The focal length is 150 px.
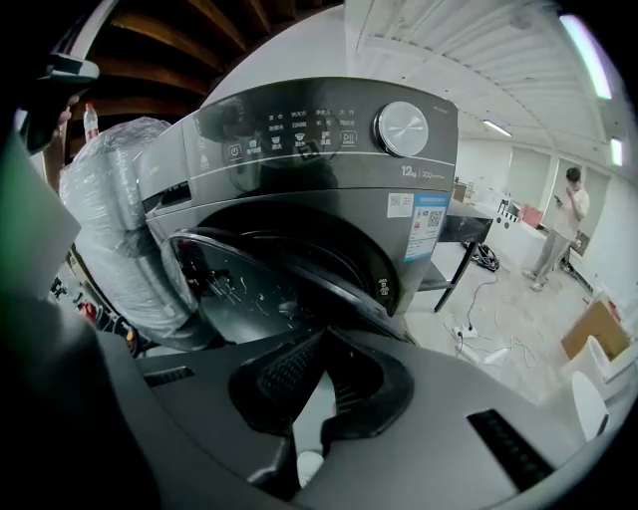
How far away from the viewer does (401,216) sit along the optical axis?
0.620ft

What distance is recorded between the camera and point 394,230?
0.651ft

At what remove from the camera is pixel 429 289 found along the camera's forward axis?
0.790 m

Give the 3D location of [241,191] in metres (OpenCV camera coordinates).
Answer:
(-0.106, -0.079, 0.169)

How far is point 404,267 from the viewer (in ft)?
0.769

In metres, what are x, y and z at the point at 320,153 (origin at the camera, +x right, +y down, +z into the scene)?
(-0.005, -0.111, 0.150)

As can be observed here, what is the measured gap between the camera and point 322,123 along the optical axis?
0.132 meters

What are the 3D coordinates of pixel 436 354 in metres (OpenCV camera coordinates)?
(0.060, 0.055, 0.062)

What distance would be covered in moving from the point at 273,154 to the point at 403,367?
0.695 feet

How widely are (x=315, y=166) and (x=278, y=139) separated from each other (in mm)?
52

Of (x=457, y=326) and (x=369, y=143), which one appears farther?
(x=457, y=326)

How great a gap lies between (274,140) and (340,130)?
0.073 m

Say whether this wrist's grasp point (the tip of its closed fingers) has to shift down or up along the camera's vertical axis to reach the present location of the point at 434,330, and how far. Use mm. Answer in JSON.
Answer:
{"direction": "down", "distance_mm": 484}

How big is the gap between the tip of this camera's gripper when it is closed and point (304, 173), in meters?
0.156

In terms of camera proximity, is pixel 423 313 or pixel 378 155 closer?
pixel 378 155

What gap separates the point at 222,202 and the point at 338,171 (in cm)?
15.8

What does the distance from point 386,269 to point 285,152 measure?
22.0 centimetres

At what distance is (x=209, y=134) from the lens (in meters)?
0.130

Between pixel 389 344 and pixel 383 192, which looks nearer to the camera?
pixel 389 344

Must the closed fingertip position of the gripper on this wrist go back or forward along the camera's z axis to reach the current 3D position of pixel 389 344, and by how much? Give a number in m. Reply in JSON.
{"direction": "back", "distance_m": 0.028}

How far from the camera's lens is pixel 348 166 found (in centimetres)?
15.8

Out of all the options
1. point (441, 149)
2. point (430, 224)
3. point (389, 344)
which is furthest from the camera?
point (430, 224)

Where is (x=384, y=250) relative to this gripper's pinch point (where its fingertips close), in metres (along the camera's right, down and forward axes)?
(0.095, -0.058, 0.108)

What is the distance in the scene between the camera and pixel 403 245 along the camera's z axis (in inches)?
8.33

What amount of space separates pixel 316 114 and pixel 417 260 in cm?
25.2

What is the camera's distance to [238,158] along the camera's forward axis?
0.148m

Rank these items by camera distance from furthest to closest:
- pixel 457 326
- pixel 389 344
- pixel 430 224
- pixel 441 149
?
1. pixel 457 326
2. pixel 430 224
3. pixel 441 149
4. pixel 389 344
